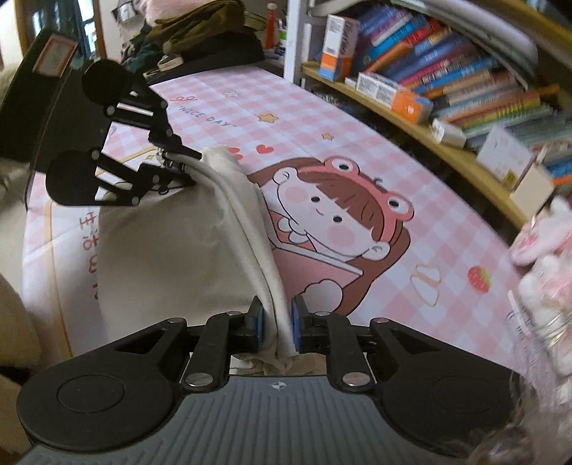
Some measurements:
Let me know the depth of the pink checked tabletop at pixel 322,118. -> Seen from the camera, the pink checked tabletop at pixel 322,118 lies at a depth of 17.2 inches.
Say the depth of the surface at 489,271. -> The surface at 489,271 has a depth from the camera of 9.9 inches.
Estimate the camera's range to the surface at 154,209. -> The surface at 154,209 has a depth from the camera of 9.1 inches.
